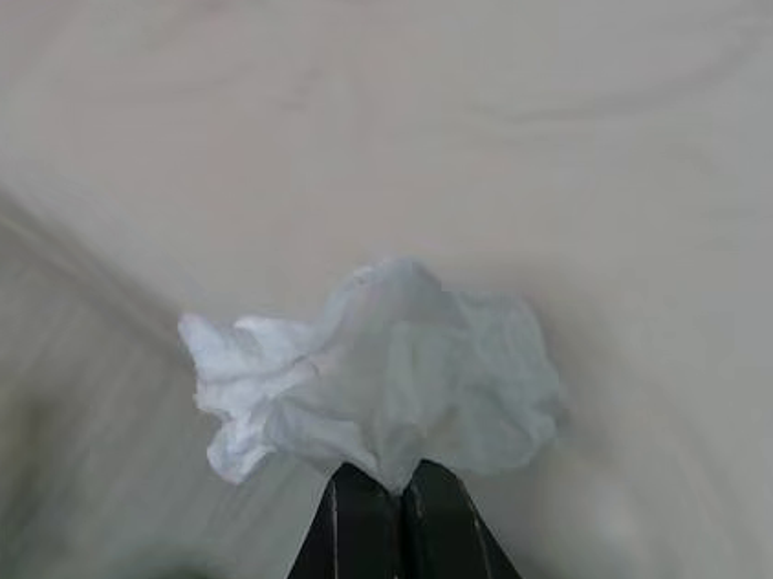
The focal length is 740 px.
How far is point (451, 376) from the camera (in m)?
0.107
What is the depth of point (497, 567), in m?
0.078
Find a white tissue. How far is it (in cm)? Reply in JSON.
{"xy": [411, 371], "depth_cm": 10.3}
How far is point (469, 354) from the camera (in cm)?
11.0
